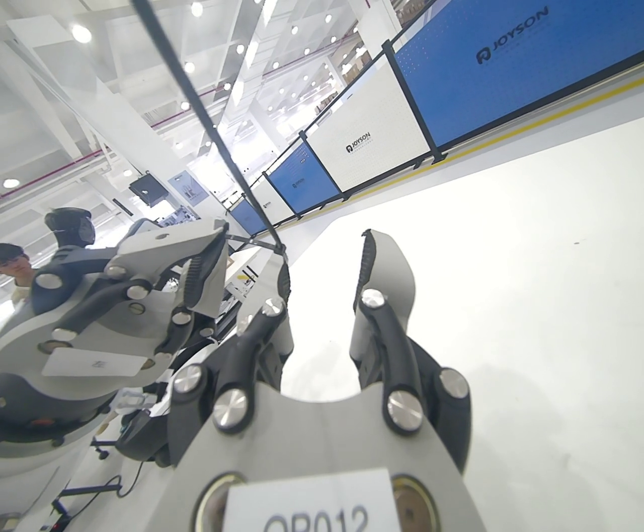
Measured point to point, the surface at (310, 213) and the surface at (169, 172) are 2.81 m apart.
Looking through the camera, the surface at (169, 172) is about 4.15 m away.
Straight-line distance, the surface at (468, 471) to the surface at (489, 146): 2.19 m.
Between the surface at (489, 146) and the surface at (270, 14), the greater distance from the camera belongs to the surface at (270, 14).
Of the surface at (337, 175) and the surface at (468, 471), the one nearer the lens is the surface at (468, 471).
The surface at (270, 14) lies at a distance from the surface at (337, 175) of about 5.05 m.
